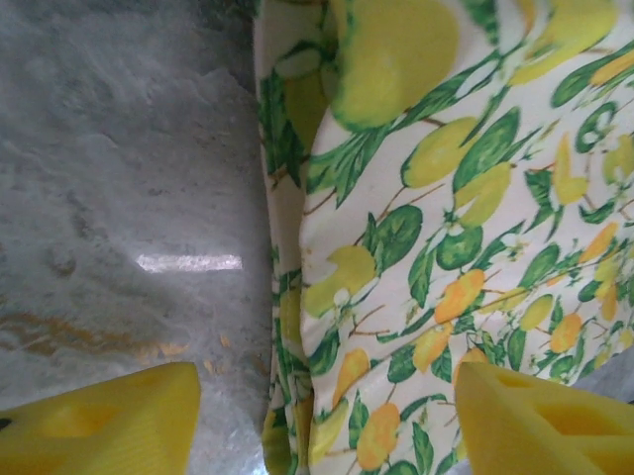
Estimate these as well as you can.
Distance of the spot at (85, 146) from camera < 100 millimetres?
yep

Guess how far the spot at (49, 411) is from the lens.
Somewhere near 67 millimetres.

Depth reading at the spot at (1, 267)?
Somewhere near 73 millimetres.

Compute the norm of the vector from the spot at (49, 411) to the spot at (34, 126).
It comes to 49 millimetres.

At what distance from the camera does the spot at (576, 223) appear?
Roughly 148 millimetres.

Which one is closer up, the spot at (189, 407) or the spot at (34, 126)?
The spot at (34, 126), by the look of it.

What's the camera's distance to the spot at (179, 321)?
Around 99 millimetres.

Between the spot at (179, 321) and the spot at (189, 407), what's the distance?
Best guess: 22 millimetres.

